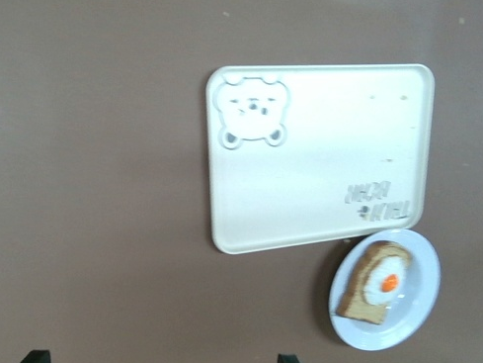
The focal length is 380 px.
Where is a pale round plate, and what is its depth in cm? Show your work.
Pixel: (423, 275)
Edge pixels: (351, 347), (417, 232)
Span in the image = √((417 − 351)² + (347 − 232)²) = 133 px
Actual span ≈ 22.2 cm
Distance = focal length × actual span / span in the image = 380 × 22.2 / 133 = 63.4 cm
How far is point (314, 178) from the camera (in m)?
0.60
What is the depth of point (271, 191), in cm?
58.3
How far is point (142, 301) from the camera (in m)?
0.57
